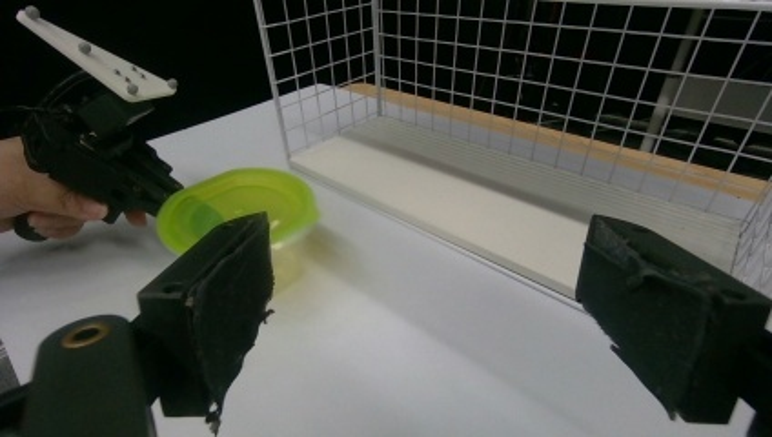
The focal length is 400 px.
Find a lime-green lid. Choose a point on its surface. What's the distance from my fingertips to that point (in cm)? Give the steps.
Where the fingertips would meet: pixel (416, 241), depth ≈ 11.2 cm
Lime-green lid: pixel (244, 192), depth ≈ 30.9 cm
Forward = object depth - fingertip depth = 30.9 - 11.2 = 19.7 cm
Right of the fingertips ≈ -11.9 cm
Down from the fingertips ≈ -2.7 cm
Distance = √(forward² + right² + down²) = √(19.7² + (-11.9)² + (-2.7)²) = 23.2 cm
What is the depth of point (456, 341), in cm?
25.3
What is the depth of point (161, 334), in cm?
6.3
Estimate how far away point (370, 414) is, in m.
0.216
